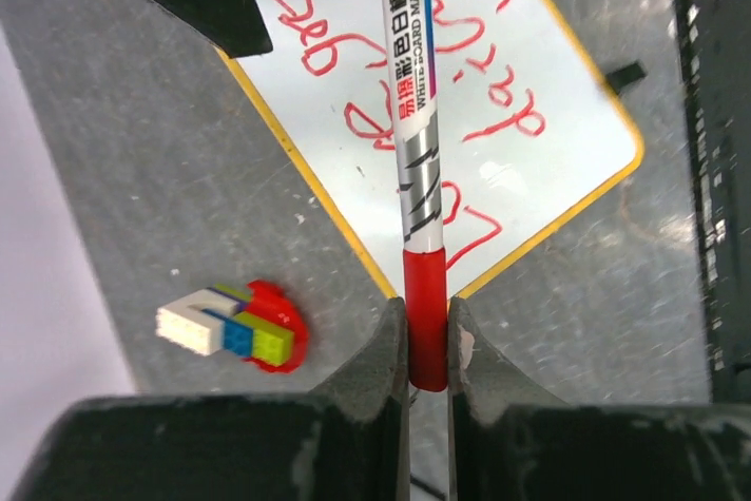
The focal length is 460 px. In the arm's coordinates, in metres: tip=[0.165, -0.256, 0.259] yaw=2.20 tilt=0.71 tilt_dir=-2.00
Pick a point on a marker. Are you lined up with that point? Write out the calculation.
Marker: at (425, 324)
Going straight down, the gripper lands at: (527, 217)
Gap right in the image ≈ 0.011 m (measured in the arm's xy plane; from this camera angle, the point appears left of the landing spot)
Gap up in the image ≈ 0.009 m (measured in the arm's xy plane; from this camera angle, the point appears below the landing spot)
Image right, in the arm's axes = (cos(yaw), sin(yaw)) = (cos(2.20), sin(2.20)) = (-0.589, 0.808)
Image up, in the arm's axes = (-sin(yaw), cos(yaw)) = (-0.808, -0.589)
Move = gap right * image right + gap up * image up = 0.011 * (-0.589, 0.808) + 0.009 * (-0.808, -0.589) = (-0.014, 0.004) m
New position = tip + move = (0.165, -0.256) + (-0.014, 0.004) = (0.151, -0.252) m
Distance to move = sqrt((-0.014)^2 + 0.004^2) = 0.015 m
Lined up (within 0.02 m)? 0.015 < 0.02, so yes
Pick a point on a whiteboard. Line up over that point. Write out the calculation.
Whiteboard: at (540, 141)
Going straight down, the gripper lands at: (527, 217)
Gap right in the image ≈ 0.000 m
Gap up in the image ≈ 0.044 m
Image right, in the arm's axes = (cos(yaw), sin(yaw)) = (cos(2.20), sin(2.20)) = (-0.589, 0.808)
Image up, in the arm's axes = (-sin(yaw), cos(yaw)) = (-0.808, -0.589)
Move = gap right * image right + gap up * image up = 0.000 * (-0.589, 0.808) + 0.044 * (-0.808, -0.589) = (-0.036, -0.026) m
New position = tip + move = (0.165, -0.256) + (-0.036, -0.026) = (0.129, -0.282) m
Distance to move = sqrt((-0.036)^2 + (-0.026)^2) = 0.044 m
Lined up before moving (within 0.02 m)? 0.044 >= 0.02, so no
